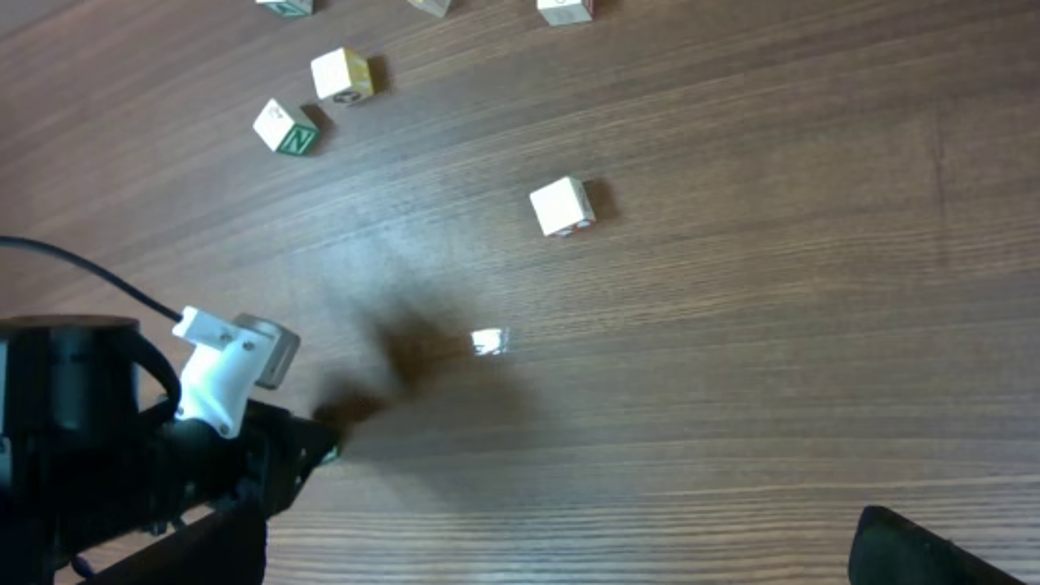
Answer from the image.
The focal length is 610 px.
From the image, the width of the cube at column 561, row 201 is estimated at 3.4 centimetres.
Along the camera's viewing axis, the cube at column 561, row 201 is 40.4 centimetres out.
